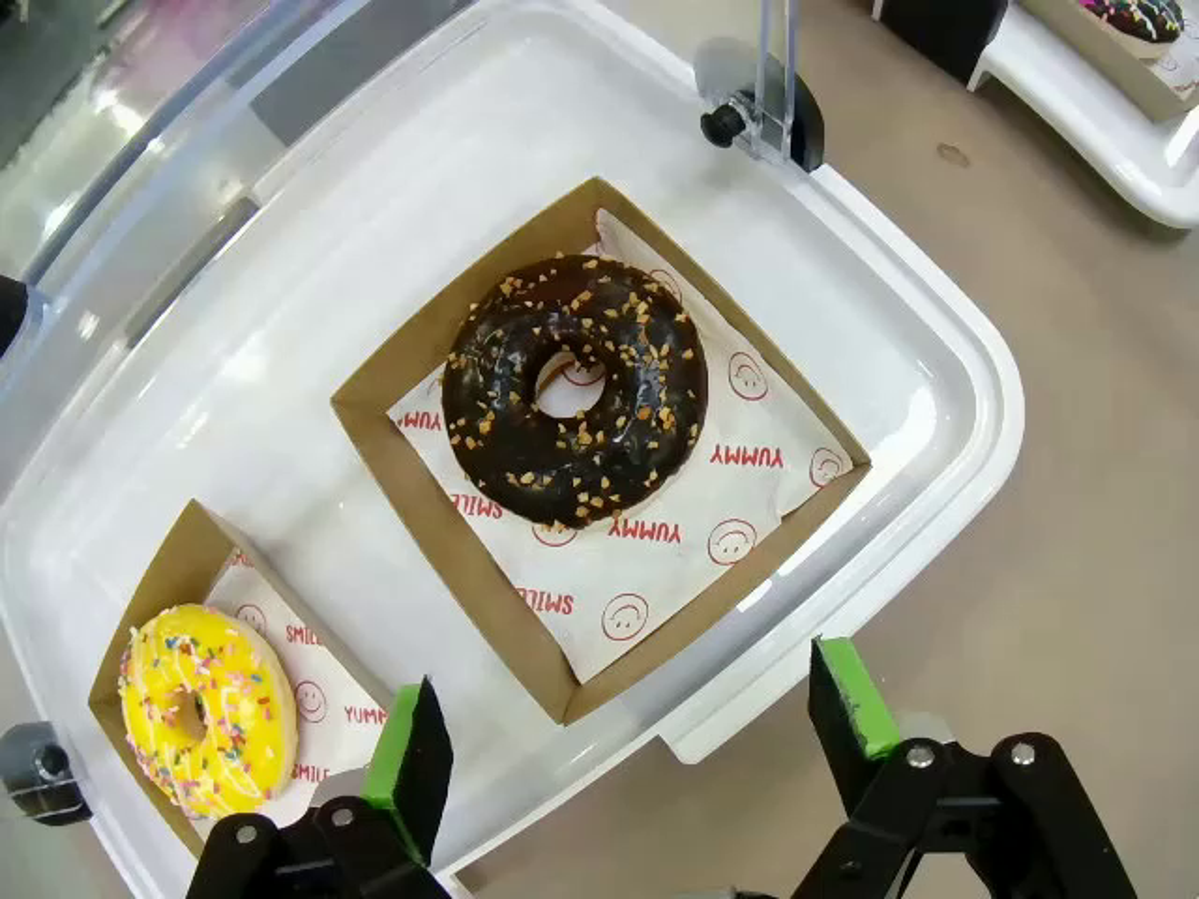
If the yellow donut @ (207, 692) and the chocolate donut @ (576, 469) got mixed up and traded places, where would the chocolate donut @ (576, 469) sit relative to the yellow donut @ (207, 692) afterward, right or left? left
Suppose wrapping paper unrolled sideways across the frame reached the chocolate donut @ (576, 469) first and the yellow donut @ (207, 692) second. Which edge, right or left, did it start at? right
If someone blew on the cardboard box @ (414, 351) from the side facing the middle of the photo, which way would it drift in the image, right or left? left
